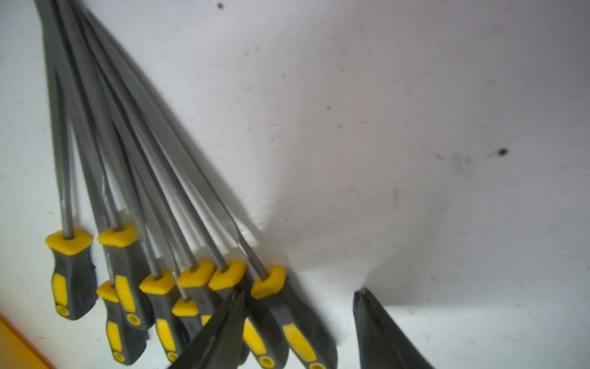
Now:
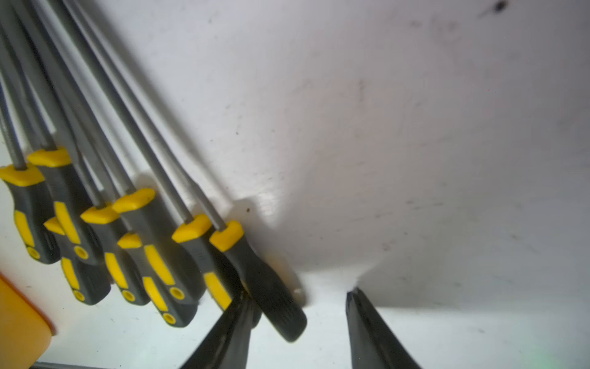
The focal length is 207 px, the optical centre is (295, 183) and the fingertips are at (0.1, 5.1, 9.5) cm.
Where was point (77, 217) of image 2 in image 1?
[136, 288]
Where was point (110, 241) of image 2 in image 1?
[163, 309]
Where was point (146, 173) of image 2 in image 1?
[207, 248]
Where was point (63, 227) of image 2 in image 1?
[119, 296]
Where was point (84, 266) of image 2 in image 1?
[128, 329]
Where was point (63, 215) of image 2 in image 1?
[123, 287]
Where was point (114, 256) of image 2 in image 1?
[166, 322]
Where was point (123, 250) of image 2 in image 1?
[176, 317]
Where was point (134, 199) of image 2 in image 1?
[199, 275]
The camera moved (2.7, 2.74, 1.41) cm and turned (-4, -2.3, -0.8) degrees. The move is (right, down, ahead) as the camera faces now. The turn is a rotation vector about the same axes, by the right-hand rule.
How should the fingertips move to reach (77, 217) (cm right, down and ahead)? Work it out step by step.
In image 1: (136, 288)
Lens distortion: small
Corrected for the turn = (136, 288) rotated by (4, 2.3, 0.8) degrees = (152, 266)
Disparity in x = 152 - 77 = 75 px
Pixels from centre = 152 - 295 = -143 px
Depth = (focal length · move right - pixels from centre · move ahead) / disparity = (207 · 2.7 - (-143) · 1.41) / 75 = (558.9 - (-201.63)) / 75 = 760.53 / 75 = 10.1 cm
Right of the camera ≈ -10.7 cm
Down from the camera ≈ 1.5 cm
From the fingertips = (right, down, depth) - fingertips = (-10.7, 1.5, 10.1) - (0.1, 5.1, 9.5) = (-10.8, -3.6, 0.6) cm
Would closing now pinch that exact spot? no
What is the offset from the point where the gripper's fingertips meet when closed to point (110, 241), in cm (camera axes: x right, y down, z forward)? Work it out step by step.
In image 1: (163, 309)
Lens distortion: small
Corrected for the turn = (163, 309) rotated by (4, 2.3, 0.8) degrees = (178, 286)
Disparity in x = 178 - 110 = 68 px
Pixels from centre = 178 - 295 = -117 px
Depth = (focal length · move right - pixels from centre · move ahead) / disparity = (207 · 2.7 - (-117) · 1.41) / 68 = (558.9 - (-164.97)) / 68 = 723.87 / 68 = 10.6 cm
Right of the camera ≈ -9.5 cm
Down from the camera ≈ 2.8 cm
From the fingertips = (right, down, depth) - fingertips = (-9.5, 2.8, 10.6) - (0.1, 5.1, 9.5) = (-9.6, -2.3, 1.1) cm
Would closing now pinch that exact spot? no
